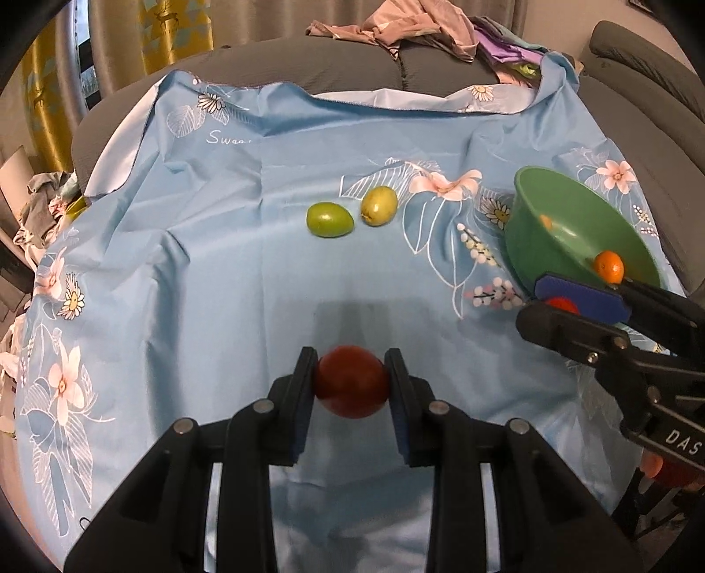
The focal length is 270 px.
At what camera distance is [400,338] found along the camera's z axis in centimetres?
19.6

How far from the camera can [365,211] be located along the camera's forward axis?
25.9 centimetres

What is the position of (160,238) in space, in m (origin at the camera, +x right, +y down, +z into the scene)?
(-0.189, -0.049, 0.212)

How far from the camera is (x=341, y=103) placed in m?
0.431

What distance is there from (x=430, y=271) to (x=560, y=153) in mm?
585

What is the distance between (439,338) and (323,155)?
306 mm

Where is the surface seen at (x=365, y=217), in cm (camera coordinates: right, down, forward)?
(1.2, -7.1, 26.3)

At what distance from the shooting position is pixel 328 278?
0.230 metres

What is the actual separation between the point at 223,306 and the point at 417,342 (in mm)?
161

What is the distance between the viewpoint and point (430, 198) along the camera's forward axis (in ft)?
0.832

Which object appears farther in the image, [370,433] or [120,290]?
[120,290]

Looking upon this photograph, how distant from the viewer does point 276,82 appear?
38.1 cm

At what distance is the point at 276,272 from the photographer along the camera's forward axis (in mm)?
233

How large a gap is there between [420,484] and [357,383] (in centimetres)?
9.5

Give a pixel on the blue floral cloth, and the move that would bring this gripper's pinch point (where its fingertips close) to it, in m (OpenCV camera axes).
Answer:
[220, 247], offset (-0.134, -0.076, 0.117)

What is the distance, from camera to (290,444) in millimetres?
65

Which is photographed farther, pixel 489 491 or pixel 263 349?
pixel 263 349

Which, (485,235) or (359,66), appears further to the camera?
(359,66)

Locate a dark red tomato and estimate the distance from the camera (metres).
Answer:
(351, 381), 0.097 metres
